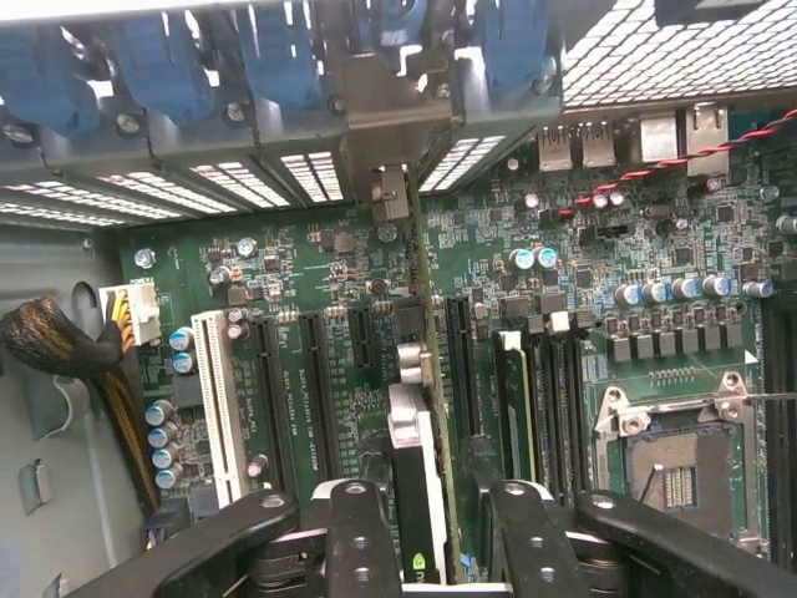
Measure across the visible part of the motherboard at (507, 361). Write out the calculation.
True span ≈ 27.5 cm
Endpoints: (144, 392), (761, 340)
Span in the image = sqrt((761 - 144)^2 + (392 - 340)^2) = 619 px
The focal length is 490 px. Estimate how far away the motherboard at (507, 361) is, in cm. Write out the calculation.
Distance = focal length * true span / span in the image = 490 * 27.5 / 619 = 21.8 cm
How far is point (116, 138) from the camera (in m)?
0.09
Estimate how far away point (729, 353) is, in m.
0.22
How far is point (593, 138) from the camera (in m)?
0.19
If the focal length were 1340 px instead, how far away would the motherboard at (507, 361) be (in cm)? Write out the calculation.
Distance = focal length * true span / span in the image = 1340 * 27.5 / 619 = 59.5 cm
